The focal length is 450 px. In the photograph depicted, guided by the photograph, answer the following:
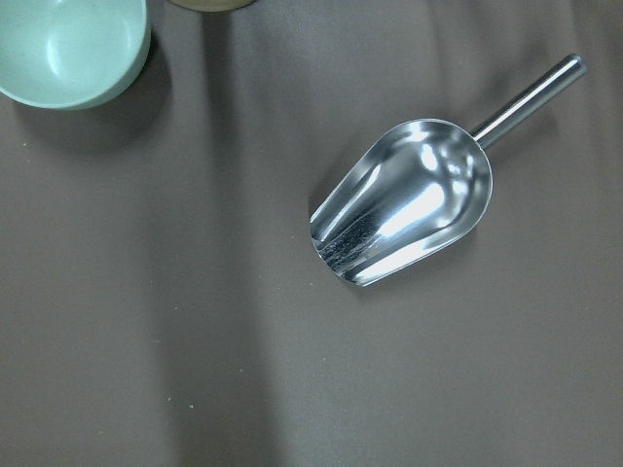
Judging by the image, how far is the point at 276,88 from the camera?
37.5 cm

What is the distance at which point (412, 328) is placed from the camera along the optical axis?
0.37m

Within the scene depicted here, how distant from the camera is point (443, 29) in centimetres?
37.4

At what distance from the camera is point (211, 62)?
37.6 centimetres

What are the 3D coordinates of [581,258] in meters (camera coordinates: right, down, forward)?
(0.221, 0.022, 0.370)

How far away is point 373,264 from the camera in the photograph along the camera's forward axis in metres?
0.36

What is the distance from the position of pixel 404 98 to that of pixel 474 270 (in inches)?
6.06

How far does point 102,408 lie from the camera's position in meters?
0.37

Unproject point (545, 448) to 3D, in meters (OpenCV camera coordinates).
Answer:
(0.191, 0.178, 0.369)

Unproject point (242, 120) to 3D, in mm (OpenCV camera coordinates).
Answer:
(-58, -93, 375)

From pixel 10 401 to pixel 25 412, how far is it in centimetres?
1.6

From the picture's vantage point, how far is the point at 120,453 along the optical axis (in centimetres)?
37.3

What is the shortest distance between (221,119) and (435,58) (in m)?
0.18

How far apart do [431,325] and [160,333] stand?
0.23m

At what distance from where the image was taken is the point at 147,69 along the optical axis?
376mm

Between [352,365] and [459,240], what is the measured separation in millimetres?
136

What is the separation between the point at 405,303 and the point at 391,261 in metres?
0.04

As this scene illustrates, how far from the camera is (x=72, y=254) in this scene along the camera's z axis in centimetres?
37.5
